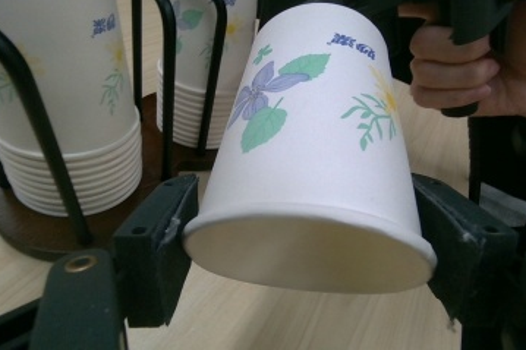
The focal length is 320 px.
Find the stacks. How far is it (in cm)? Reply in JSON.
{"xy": [60, 101], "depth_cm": 13.8}
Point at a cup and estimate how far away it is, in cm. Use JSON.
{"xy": [317, 153], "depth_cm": 5.9}
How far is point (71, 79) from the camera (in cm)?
13.5
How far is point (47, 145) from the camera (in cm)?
12.2
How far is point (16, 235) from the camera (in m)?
0.17
